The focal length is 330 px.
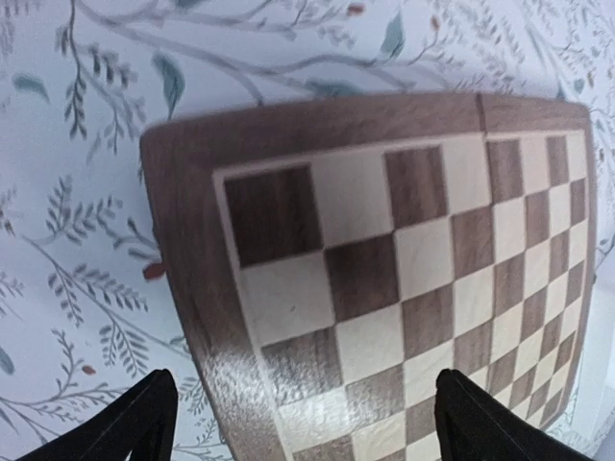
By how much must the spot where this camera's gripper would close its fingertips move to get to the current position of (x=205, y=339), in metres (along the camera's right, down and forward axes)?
(-0.034, -0.014, 0.009)

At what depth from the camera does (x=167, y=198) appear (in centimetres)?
9.3

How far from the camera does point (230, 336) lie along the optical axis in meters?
0.10

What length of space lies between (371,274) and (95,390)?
0.13 metres

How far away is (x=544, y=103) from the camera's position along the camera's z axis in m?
0.14

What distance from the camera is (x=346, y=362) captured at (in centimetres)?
12.1

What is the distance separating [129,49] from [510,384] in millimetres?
272

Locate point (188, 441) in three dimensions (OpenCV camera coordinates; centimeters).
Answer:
(-5.8, 10.7, 13.2)

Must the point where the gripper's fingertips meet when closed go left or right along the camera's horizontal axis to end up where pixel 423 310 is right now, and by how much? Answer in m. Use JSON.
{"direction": "right", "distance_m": 0.050}

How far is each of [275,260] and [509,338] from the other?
146 millimetres

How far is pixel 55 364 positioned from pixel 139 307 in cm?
5.5

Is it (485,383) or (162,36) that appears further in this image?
(485,383)

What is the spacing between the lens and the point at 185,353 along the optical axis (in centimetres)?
12.7

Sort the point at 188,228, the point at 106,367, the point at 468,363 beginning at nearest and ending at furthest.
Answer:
1. the point at 188,228
2. the point at 106,367
3. the point at 468,363

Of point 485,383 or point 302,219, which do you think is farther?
point 485,383

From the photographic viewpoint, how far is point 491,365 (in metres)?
0.15

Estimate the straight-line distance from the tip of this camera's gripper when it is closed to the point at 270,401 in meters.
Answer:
0.03

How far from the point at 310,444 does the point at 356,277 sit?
0.08 m

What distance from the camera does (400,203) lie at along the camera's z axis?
11.8 cm

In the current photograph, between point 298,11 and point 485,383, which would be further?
point 485,383

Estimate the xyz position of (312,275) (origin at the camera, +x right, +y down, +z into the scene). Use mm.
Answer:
(3, 17, 111)

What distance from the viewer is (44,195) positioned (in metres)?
0.10

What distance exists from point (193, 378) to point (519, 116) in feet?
0.66

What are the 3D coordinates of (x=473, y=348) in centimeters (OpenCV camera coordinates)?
(8.6, 6.3, 14.5)

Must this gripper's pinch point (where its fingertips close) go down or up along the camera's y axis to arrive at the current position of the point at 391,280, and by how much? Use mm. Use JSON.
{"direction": "up", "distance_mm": 31}

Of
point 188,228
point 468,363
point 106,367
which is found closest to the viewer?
point 188,228

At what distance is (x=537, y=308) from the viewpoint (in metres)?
0.16
